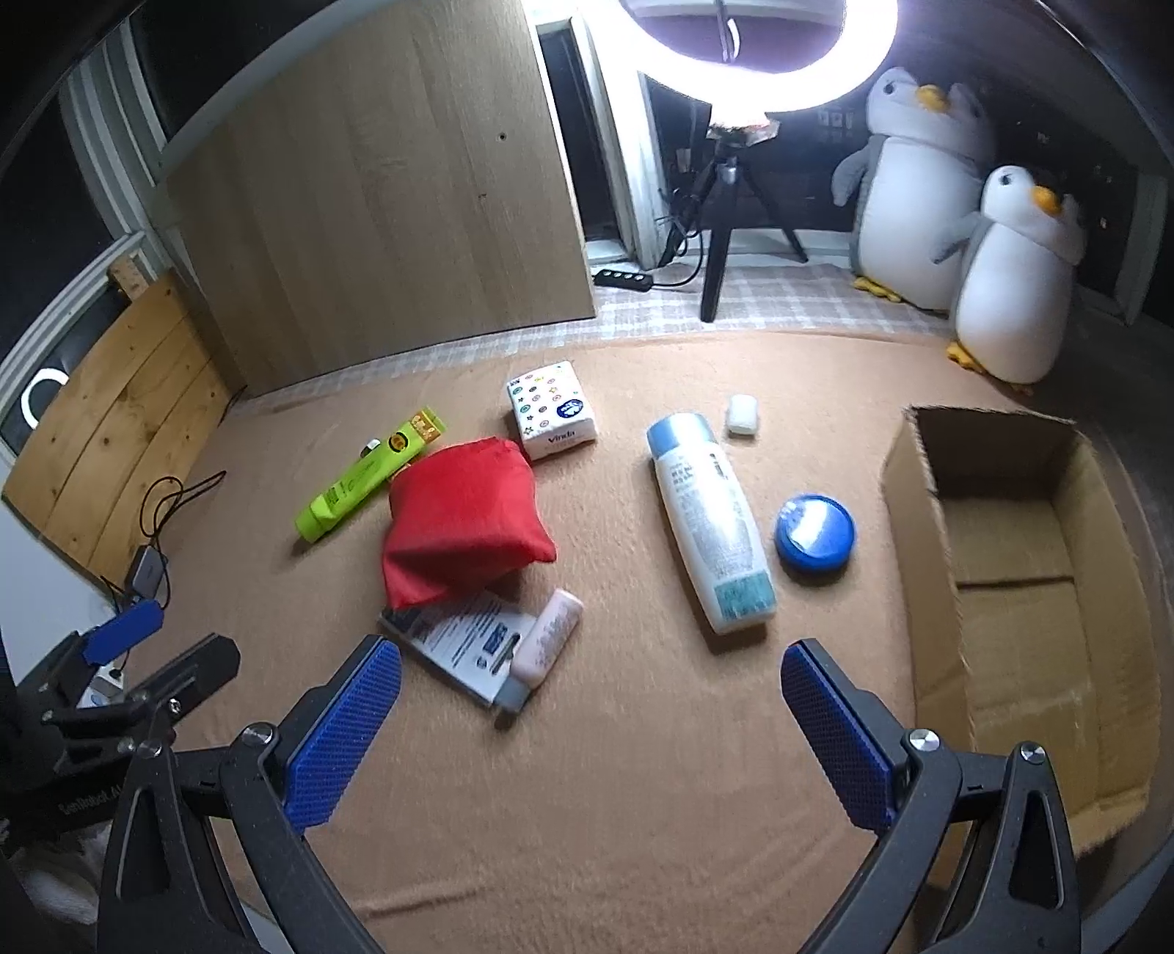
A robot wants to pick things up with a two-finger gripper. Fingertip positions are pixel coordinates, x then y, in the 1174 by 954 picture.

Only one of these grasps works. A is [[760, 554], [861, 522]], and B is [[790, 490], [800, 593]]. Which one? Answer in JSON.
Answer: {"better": "B", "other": "blocked"}

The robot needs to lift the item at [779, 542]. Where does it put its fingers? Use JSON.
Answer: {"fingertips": [[795, 485], [834, 596]]}

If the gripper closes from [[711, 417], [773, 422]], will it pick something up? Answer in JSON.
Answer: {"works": true}

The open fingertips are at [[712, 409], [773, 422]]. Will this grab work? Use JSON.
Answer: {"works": true}

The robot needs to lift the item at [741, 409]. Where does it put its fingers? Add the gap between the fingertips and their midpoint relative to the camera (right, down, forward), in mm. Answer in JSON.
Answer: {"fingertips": [[714, 415], [770, 422]], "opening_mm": 43, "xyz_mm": [113, -67, 316]}

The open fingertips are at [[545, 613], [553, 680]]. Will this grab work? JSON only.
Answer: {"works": false, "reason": "too_narrow"}

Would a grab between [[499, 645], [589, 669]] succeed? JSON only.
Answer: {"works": true}

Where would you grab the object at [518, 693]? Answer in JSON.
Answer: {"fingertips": [[514, 641], [573, 671]]}

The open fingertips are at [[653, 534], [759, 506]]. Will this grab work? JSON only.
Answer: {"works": true}

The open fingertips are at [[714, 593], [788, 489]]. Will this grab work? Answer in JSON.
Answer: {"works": false, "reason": "finger_hits_object"}

